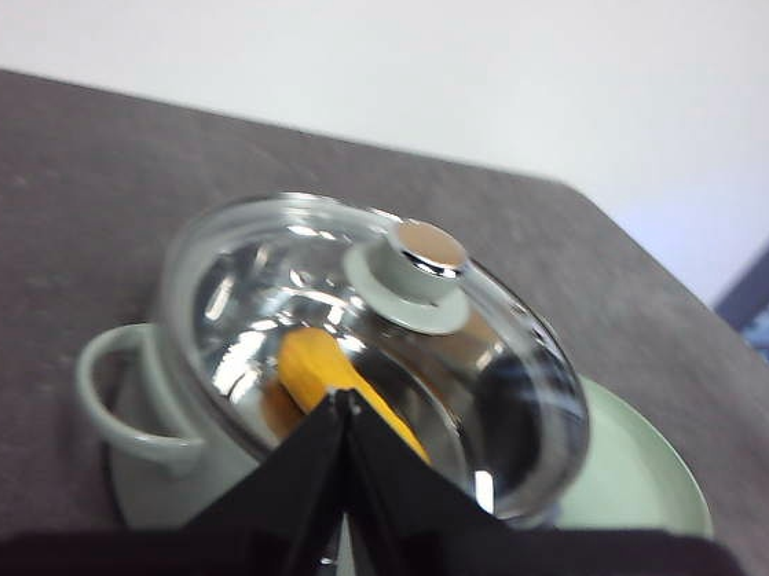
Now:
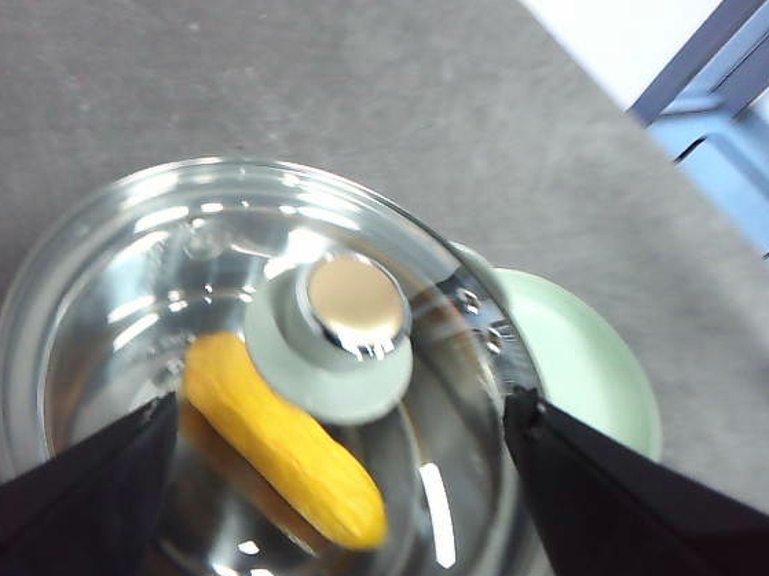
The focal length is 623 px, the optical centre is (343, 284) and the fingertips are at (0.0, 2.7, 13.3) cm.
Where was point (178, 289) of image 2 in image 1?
[283, 311]
